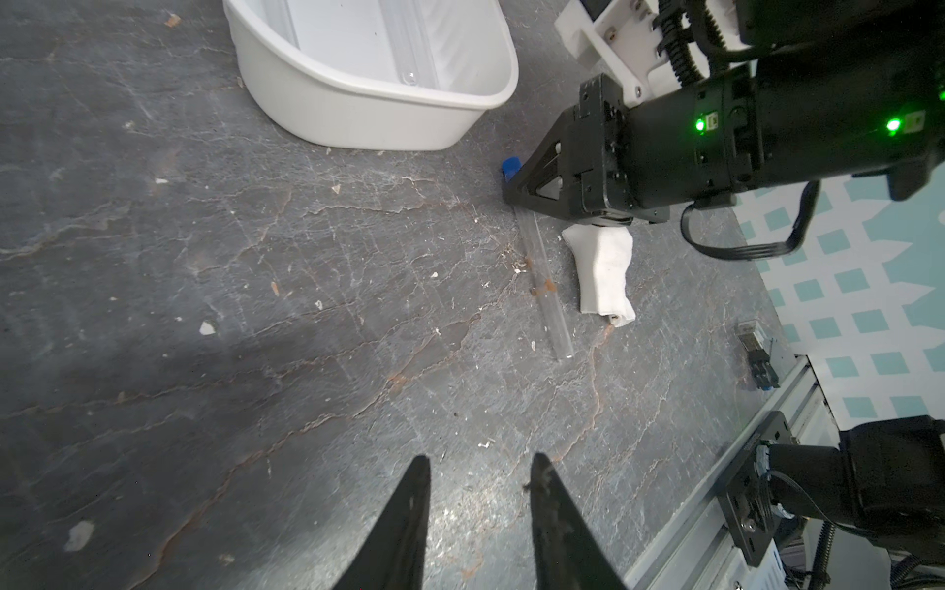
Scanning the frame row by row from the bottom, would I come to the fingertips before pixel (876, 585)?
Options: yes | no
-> no
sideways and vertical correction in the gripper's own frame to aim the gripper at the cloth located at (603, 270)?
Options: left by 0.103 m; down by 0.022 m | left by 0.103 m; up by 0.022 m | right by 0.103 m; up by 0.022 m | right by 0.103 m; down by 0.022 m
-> right by 0.103 m; down by 0.022 m
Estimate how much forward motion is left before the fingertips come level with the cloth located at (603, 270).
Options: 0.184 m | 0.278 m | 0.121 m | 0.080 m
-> 0.184 m
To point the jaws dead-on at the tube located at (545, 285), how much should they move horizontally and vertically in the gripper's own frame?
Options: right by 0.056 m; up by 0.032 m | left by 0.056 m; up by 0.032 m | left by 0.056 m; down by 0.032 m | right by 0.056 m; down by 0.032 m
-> right by 0.056 m; down by 0.032 m
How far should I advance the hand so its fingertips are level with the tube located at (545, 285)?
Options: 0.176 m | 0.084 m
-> 0.176 m
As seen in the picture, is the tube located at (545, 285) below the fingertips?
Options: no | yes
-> no
